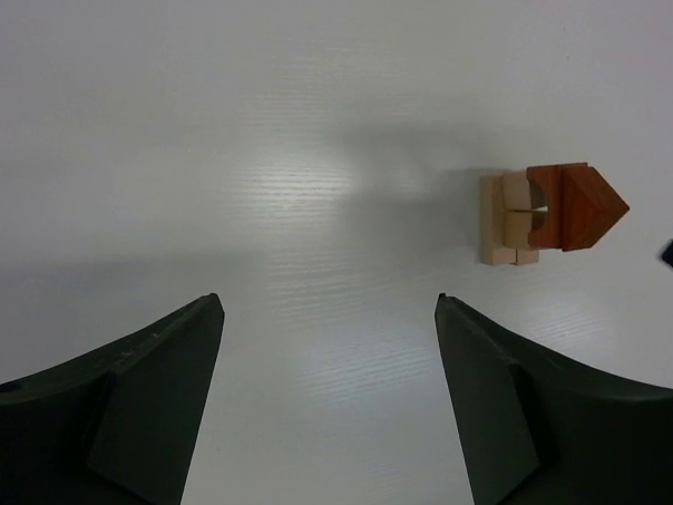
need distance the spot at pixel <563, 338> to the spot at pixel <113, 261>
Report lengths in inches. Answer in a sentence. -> The estimated distance from the spot at pixel <113, 261> to the spot at pixel <563, 338> is 15.4 in.
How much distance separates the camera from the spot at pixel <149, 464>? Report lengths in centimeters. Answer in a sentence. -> From the viewpoint of this photo, the spot at pixel <149, 464> is 9.6 cm away.
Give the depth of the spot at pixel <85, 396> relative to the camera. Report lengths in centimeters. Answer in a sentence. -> The range from the camera to the spot at pixel <85, 396> is 7.3 cm.
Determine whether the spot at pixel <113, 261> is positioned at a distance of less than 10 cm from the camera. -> no
